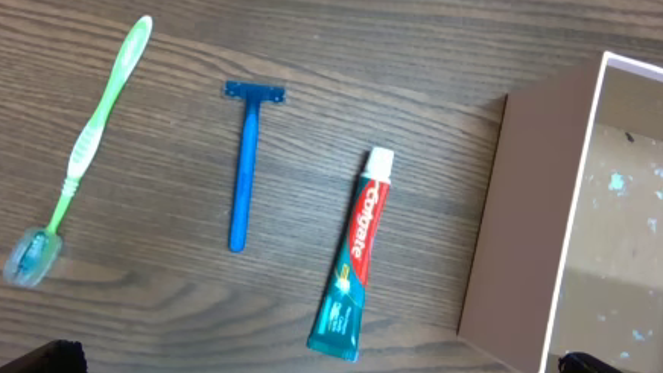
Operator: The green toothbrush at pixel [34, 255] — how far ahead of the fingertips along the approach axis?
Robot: 0.180 metres forward.
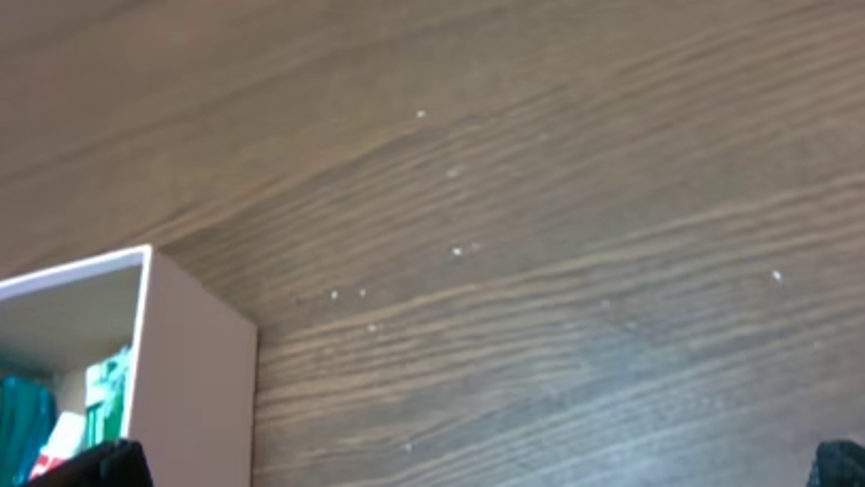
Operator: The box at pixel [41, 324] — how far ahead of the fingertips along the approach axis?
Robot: 0.239 metres forward.
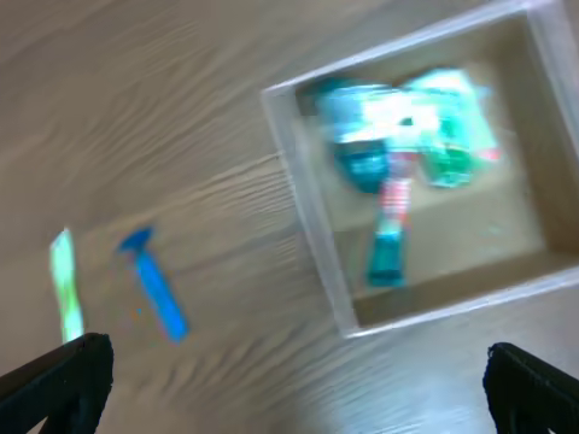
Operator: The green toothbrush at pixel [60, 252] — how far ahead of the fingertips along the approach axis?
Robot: 0.279 metres forward.
